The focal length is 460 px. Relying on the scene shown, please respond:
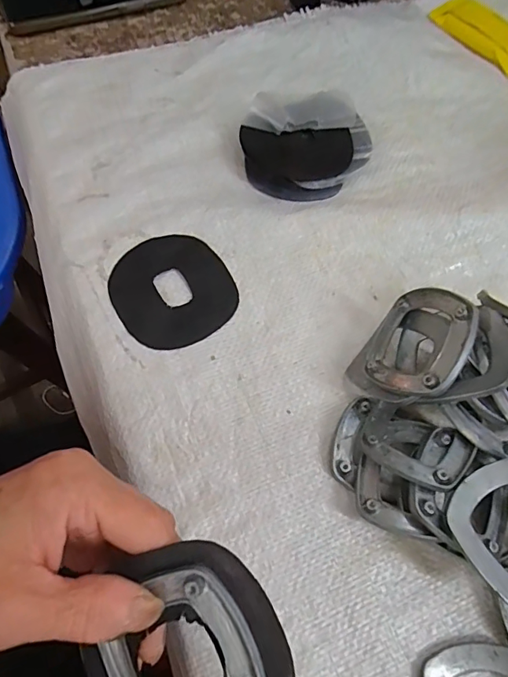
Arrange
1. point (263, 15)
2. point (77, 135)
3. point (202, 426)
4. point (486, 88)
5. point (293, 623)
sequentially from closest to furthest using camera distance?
point (293, 623), point (202, 426), point (77, 135), point (486, 88), point (263, 15)

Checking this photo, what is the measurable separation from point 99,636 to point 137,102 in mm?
372

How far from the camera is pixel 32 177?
35.8 cm

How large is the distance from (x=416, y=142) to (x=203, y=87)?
0.18m

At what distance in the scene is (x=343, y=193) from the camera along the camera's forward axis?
350mm

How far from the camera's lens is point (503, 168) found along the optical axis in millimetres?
365

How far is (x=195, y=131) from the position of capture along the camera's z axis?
1.217 ft

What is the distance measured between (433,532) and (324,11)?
0.45 meters

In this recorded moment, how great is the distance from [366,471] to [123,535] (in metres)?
0.14

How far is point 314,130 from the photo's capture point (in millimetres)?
348

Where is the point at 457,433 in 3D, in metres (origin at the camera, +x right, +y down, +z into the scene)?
(0.111, 0.052, 0.252)

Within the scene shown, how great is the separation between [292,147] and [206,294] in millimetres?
138

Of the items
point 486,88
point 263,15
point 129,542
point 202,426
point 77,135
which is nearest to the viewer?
point 129,542

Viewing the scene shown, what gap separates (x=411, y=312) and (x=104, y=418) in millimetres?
194

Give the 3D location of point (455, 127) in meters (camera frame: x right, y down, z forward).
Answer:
(0.168, -0.177, 0.388)

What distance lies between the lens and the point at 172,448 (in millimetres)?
265

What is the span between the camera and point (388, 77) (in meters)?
0.40

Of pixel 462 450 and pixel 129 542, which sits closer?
pixel 129 542

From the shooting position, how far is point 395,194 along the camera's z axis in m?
0.35

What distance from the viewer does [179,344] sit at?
0.29 meters

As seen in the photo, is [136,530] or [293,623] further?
[293,623]

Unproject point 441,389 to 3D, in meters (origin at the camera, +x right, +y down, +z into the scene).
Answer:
(0.094, 0.026, 0.233)

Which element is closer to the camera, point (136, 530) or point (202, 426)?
point (136, 530)
